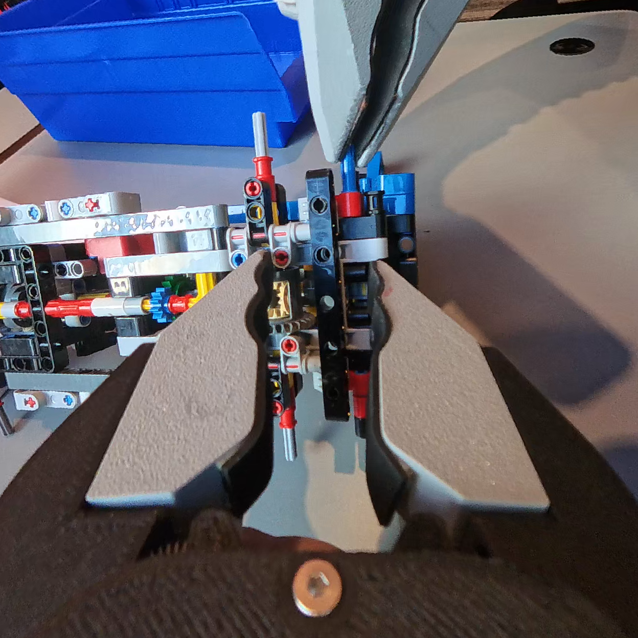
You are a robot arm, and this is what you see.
State how much farther from the camera the blue bin near (150, 65) is than the grey tabletop near (575, 234). -> 7.4 cm.
The thin blue pin near (347, 166) nearer to the lens than the lego chassis near (150, 277)? -> Yes.
Which is closer to where the photo was taken from, point (476, 151) or point (491, 57)? -> Point (476, 151).
distance camera point (430, 394) -> 8.2 cm.
Camera distance of point (331, 398)? -> 14.6 cm.
Given point (325, 237) and point (293, 402), return the one closer to the camera. -> Point (325, 237).
What's the camera depth reading for point (385, 43)? -> 12.6 cm.
